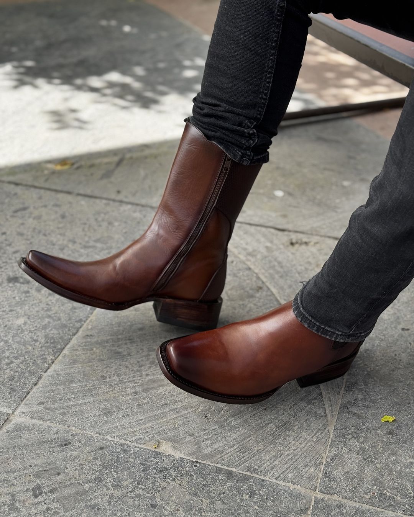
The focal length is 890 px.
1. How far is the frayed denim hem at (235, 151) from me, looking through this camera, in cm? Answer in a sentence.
The frayed denim hem at (235, 151) has a depth from the camera of 122.4 centimeters.
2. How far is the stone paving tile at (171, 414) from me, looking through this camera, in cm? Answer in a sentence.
The stone paving tile at (171, 414) has a depth from the camera of 122.2 centimeters.
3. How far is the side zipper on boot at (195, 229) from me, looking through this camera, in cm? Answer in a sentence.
The side zipper on boot at (195, 229) has a depth from the camera of 127.4 centimeters.
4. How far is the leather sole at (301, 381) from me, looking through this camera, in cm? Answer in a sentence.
The leather sole at (301, 381) has a depth from the camera of 126.8 centimeters.
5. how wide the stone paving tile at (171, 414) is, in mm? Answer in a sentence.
The stone paving tile at (171, 414) is roughly 385 millimeters across.
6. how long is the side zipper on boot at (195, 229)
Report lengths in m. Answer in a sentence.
The object referred to as the side zipper on boot at (195, 229) is roughly 0.221 meters long.
